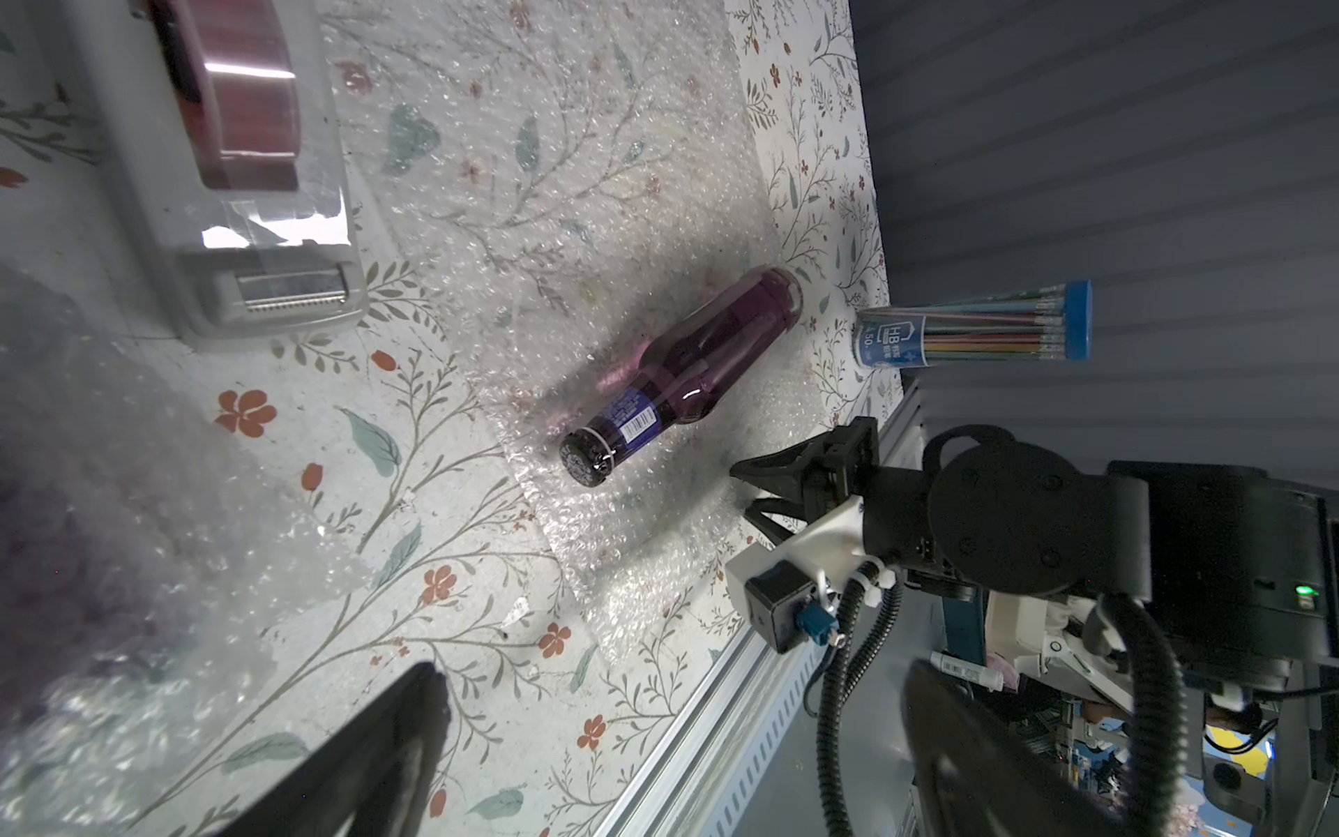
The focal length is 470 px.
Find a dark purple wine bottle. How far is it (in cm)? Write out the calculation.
Pixel: (685, 374)
Edges: (649, 345), (714, 407)
Span in pixels = sqrt((714 - 649)^2 + (407 - 345)^2) = 90 px
True span: about 5.0 cm
Depth = focal length * true span / span in pixels = 470 * 5.0 / 90 = 26.1 cm
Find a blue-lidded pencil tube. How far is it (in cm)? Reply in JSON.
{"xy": [971, 334], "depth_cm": 46.2}
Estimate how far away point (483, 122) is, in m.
0.224
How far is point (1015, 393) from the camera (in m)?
0.645
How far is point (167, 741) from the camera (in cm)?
11.3
